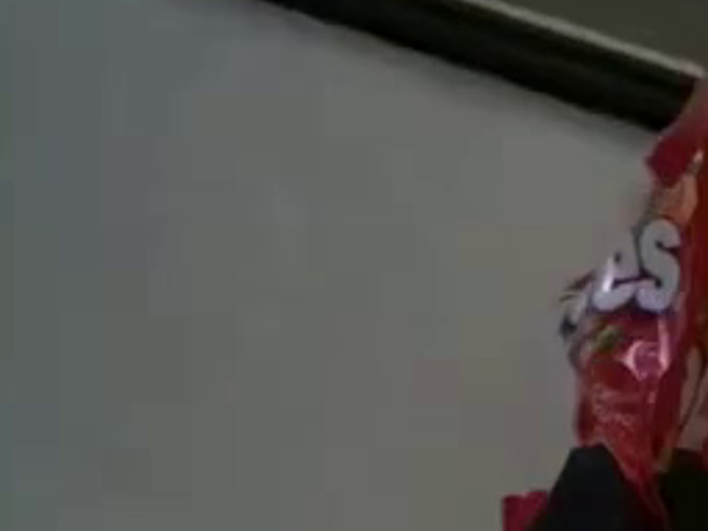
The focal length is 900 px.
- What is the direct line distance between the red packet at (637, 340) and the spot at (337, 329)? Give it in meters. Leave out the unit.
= 0.260
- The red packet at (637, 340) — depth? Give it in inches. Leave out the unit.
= 3.8
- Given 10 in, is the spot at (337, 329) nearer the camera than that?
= No
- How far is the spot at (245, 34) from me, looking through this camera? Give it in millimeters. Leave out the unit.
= 435
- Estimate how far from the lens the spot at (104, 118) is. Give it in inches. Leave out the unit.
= 16.8
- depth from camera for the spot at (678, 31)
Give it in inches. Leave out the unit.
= 55.8
